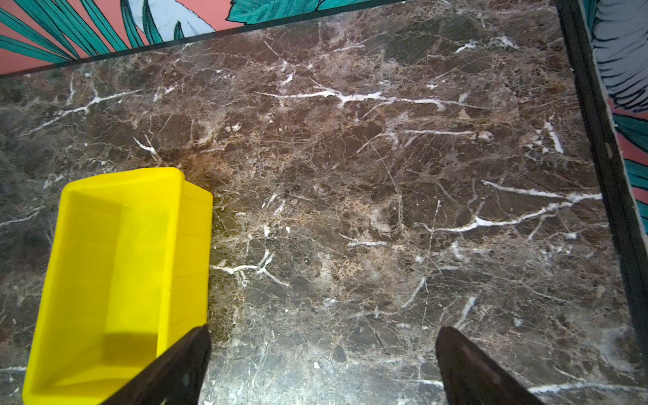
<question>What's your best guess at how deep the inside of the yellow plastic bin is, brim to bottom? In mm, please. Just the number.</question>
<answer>69</answer>
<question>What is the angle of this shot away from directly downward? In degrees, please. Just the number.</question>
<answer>16</answer>
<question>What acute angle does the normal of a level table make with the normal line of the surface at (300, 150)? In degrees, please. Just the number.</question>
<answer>0</answer>
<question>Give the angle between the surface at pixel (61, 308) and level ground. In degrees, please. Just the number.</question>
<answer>87</answer>
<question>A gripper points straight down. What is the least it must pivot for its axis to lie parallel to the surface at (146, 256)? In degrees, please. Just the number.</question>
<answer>87</answer>
